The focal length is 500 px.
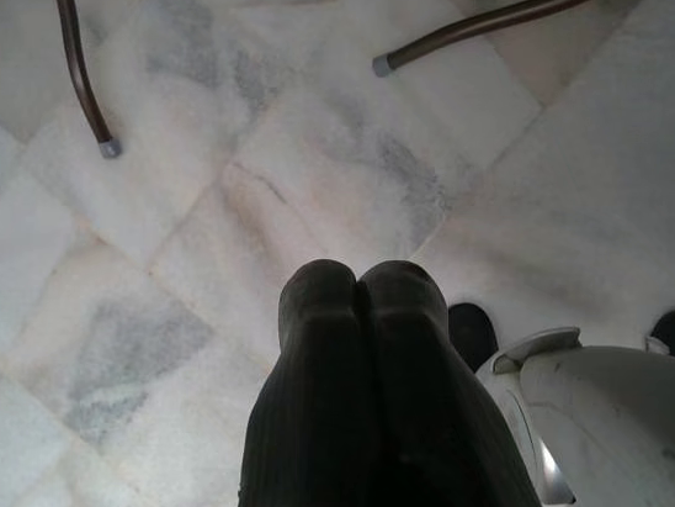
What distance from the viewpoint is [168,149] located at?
0.711 meters

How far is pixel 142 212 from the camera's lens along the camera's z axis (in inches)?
27.95

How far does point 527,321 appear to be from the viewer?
2.099 feet

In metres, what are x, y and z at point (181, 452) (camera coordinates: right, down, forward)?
(-0.214, 0.272, 0.685)

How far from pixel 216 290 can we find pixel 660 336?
0.557 m

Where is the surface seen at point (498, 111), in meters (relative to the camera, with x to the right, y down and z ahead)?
(0.203, -0.180, 0.659)

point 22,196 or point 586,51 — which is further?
point 22,196

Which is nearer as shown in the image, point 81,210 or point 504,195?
point 504,195

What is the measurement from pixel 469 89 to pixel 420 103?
0.210ft

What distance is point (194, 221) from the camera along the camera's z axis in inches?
27.52

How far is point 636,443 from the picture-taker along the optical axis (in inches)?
7.21

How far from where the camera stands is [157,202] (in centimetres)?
70.8

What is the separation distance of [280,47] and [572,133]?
0.397m

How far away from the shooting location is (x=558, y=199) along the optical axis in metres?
0.644

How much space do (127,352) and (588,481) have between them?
638mm

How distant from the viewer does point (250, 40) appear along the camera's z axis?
0.707m

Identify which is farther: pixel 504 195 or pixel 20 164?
pixel 20 164

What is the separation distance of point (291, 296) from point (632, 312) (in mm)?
645

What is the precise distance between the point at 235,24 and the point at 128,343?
1.542 ft

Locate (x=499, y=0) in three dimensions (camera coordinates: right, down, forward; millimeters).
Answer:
(206, -323, 665)

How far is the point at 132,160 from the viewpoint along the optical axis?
0.717m
